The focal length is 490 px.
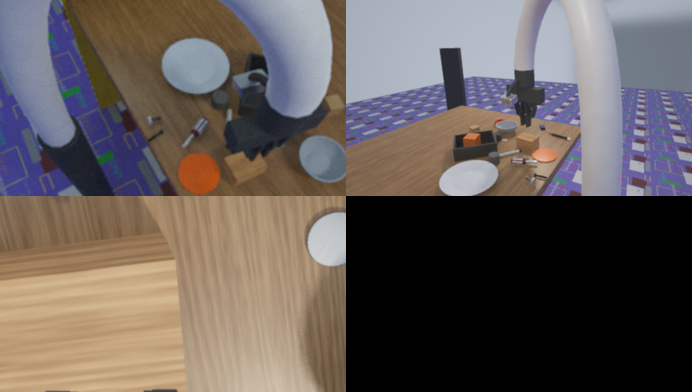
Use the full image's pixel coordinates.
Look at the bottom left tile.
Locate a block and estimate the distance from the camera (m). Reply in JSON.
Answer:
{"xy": [79, 323], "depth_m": 0.163}

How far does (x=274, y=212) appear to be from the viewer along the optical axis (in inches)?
7.72

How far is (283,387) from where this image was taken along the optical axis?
22.6 cm

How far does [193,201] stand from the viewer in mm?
190

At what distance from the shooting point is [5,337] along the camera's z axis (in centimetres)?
16.1

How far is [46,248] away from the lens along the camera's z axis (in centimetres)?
18.6

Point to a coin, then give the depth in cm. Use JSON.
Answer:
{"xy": [334, 238], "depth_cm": 20.1}

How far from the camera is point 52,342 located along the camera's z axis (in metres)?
0.164

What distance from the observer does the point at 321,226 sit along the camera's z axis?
199 mm

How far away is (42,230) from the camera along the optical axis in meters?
0.186
